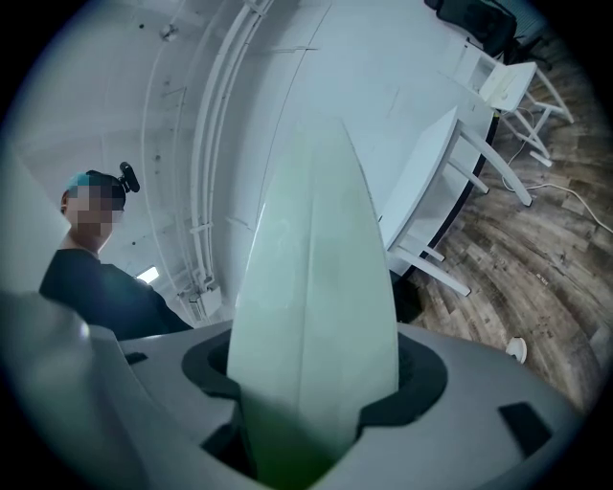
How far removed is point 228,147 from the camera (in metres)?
1.608

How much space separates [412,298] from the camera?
1138mm

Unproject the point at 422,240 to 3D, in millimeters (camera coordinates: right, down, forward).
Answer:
(1225, -40, 1299)

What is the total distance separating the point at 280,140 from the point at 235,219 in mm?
1345

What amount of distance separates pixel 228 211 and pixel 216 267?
1583 mm

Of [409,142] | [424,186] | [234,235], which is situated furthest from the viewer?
[234,235]

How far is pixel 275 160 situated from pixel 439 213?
6.001 feet

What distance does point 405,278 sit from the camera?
143.5 cm

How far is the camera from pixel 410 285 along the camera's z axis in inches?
52.17

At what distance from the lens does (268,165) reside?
1534 millimetres

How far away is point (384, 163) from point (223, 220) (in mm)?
2405

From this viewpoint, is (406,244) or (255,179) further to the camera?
(255,179)

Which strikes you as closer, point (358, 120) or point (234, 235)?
point (358, 120)

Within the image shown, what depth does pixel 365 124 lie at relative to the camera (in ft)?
3.388

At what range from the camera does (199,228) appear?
1702 millimetres

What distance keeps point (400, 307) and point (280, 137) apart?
206.9cm

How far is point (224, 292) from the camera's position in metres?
3.357

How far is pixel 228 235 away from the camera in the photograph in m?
2.327

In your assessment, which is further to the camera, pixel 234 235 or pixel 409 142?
pixel 234 235

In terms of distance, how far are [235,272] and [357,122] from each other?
3059 millimetres

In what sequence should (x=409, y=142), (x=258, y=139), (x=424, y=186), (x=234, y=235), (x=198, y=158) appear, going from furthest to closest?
(x=234, y=235) > (x=258, y=139) > (x=198, y=158) > (x=409, y=142) > (x=424, y=186)

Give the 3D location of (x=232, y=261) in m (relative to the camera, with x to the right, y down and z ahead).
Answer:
(-1.464, 0.337, 2.615)

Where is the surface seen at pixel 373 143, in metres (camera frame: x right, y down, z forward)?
(0.593, -0.921, 1.086)
